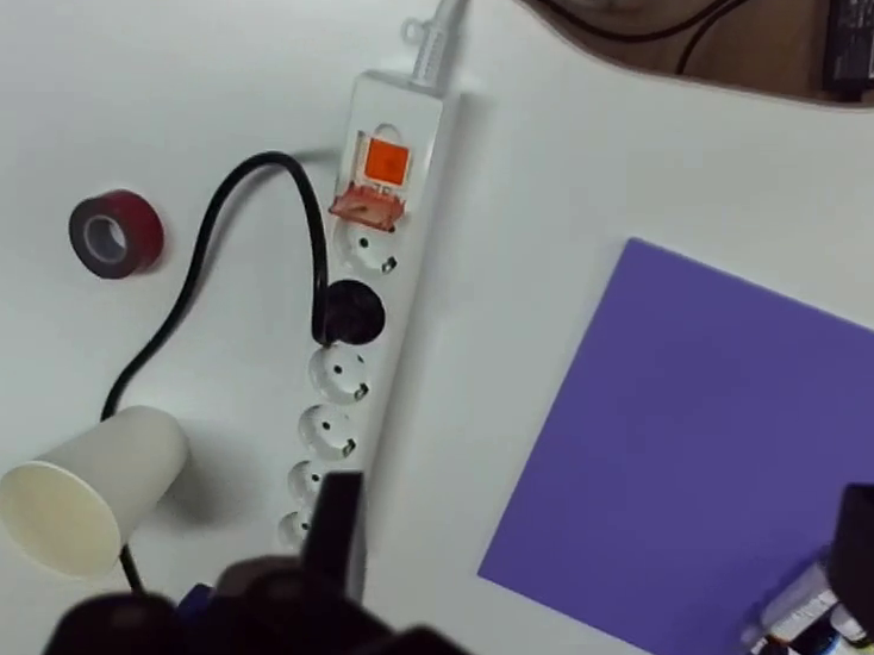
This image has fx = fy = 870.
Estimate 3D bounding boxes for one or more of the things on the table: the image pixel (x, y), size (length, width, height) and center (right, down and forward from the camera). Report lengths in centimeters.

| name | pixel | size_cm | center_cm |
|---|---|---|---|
| red tape roll | [117, 234] | [4.7, 4.5, 3.0] | [-19.4, -5.8, 54.3] |

